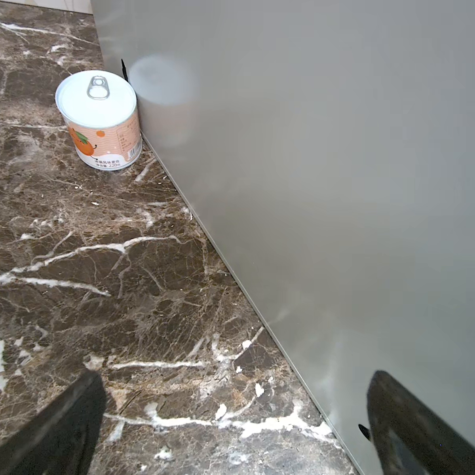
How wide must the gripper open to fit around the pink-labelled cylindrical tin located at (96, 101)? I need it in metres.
The pink-labelled cylindrical tin located at (96, 101): about 0.072 m.
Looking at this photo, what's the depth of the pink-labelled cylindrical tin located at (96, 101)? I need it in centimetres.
Roughly 27.0 cm.
